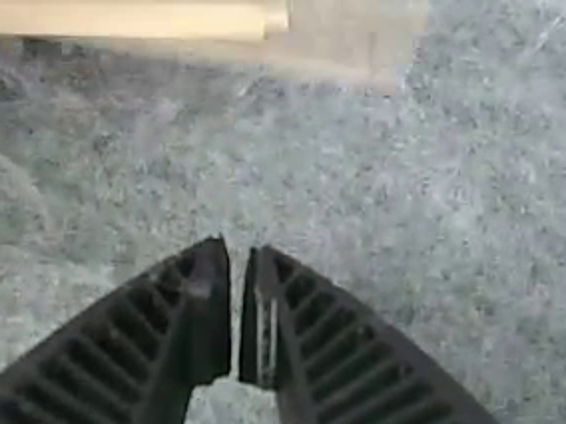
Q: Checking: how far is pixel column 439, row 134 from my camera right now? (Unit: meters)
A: It's 0.20 meters away.
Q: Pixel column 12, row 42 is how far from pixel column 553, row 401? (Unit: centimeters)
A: Around 13 centimeters.
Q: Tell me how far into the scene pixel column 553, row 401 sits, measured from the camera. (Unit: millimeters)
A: It's about 189 millimeters away.
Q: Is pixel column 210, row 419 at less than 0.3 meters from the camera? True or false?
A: true
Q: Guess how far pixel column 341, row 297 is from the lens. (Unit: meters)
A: It's roughly 0.12 meters from the lens.
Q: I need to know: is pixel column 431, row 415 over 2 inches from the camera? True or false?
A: true
